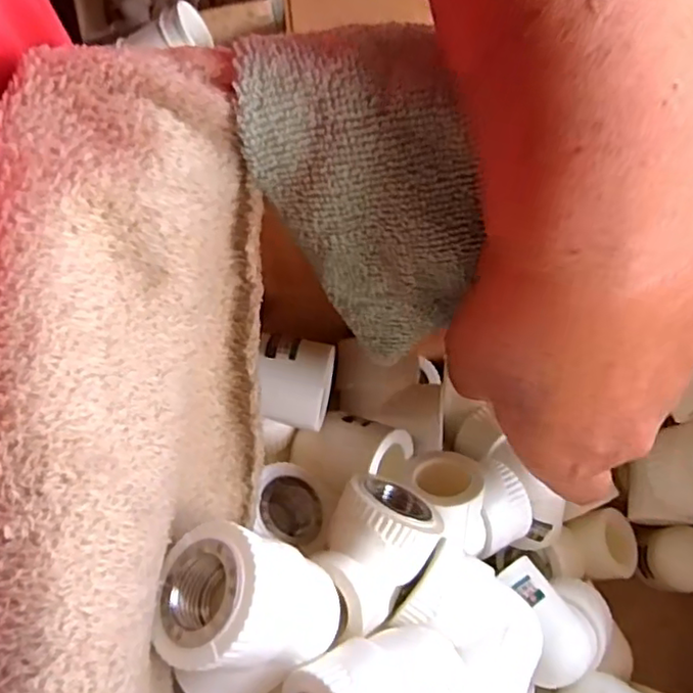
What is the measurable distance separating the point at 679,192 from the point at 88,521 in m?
0.149

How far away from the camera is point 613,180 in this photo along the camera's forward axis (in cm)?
14.1

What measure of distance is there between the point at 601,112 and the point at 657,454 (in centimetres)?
22.6

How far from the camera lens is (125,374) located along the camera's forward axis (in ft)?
0.543

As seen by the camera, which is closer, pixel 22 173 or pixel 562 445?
pixel 22 173

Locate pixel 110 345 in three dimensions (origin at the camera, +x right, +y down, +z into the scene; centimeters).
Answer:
(-5.7, 0.0, 16.3)

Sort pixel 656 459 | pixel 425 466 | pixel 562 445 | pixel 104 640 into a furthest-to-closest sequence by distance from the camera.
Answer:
pixel 656 459 > pixel 425 466 > pixel 562 445 > pixel 104 640

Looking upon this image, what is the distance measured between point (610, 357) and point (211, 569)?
12.7cm

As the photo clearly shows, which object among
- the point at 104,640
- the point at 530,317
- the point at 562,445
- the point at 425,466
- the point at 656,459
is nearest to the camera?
the point at 104,640

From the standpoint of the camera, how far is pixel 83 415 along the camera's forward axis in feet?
0.487

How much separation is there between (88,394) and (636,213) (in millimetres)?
129

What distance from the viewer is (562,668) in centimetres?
26.3

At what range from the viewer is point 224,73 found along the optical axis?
0.174 m

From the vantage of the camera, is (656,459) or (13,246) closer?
(13,246)

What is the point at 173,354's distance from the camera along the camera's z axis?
0.179m

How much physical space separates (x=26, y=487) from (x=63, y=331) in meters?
0.035

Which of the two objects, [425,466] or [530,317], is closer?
[530,317]

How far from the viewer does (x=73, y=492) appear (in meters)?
0.140

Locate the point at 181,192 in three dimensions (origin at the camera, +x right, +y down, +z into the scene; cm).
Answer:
(-4.3, -4.0, 17.5)

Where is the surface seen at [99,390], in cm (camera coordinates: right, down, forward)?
(-5.8, 1.1, 15.6)

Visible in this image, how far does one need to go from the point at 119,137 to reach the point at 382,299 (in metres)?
0.087

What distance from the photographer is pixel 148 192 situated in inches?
6.62

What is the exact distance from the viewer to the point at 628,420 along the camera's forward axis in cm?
19.0
